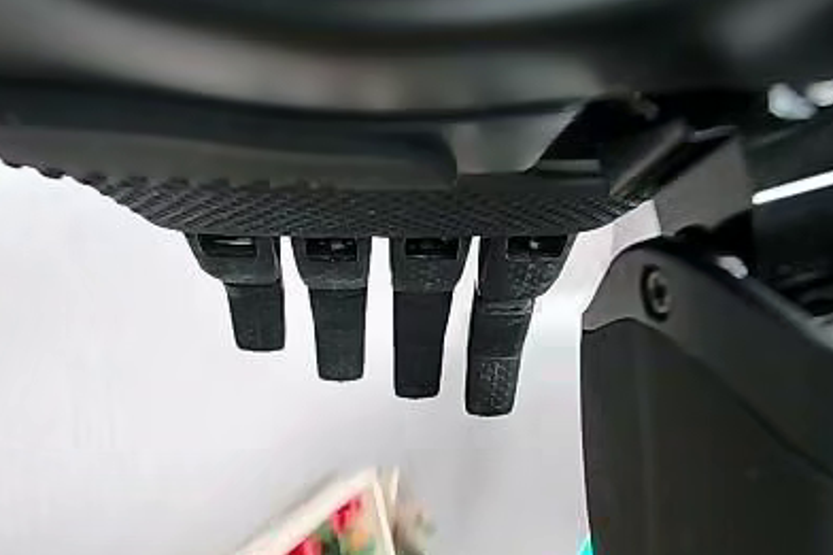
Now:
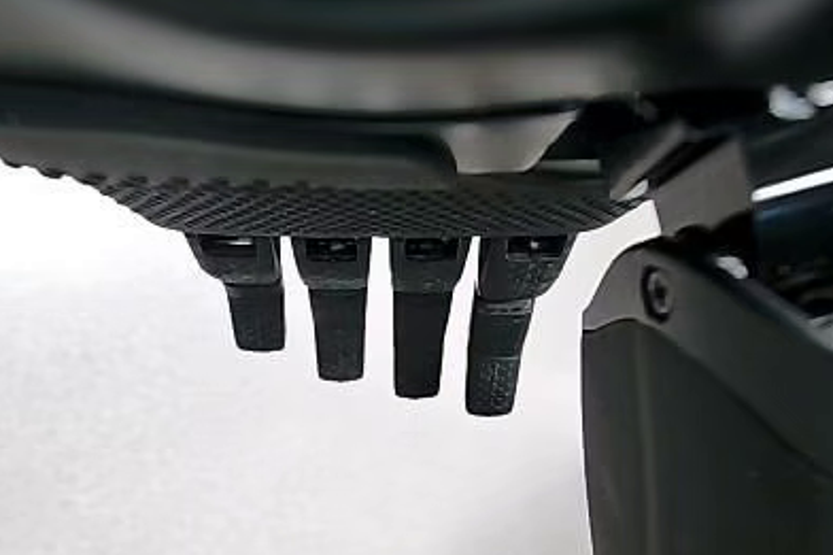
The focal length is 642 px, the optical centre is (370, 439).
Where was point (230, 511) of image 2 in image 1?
[14, 398]
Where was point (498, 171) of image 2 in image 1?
on the gripper
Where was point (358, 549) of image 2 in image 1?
[170, 439]
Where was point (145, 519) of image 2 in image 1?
out of view
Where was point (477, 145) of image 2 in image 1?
on the gripper
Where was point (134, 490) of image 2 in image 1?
out of view
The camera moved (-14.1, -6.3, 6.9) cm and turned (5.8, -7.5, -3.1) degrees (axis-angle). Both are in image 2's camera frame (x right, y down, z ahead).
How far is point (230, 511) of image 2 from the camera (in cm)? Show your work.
Match in image 1: (14, 398)
Lens distortion: small
Corrected for the turn = (14, 398) rotated by (-5.8, 7.5, 3.1) degrees = (119, 448)
Shift in x = 119 - 230 = -111 px
Pixels from centre = 119 - 370 = -251 px
Depth = (focal length * move right - pixels from centre * move ahead) / shift = (642 * (-14.1) - (-251) * 6.9) / (-111) = (-9052.2 - (-1731.9)) / (-111) = -7320.3 / (-111) = 65.9 cm
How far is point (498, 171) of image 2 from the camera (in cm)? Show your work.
Match in image 1: it moves with the camera, so can't triangulate
Depth by eye ≈ 6.6 cm
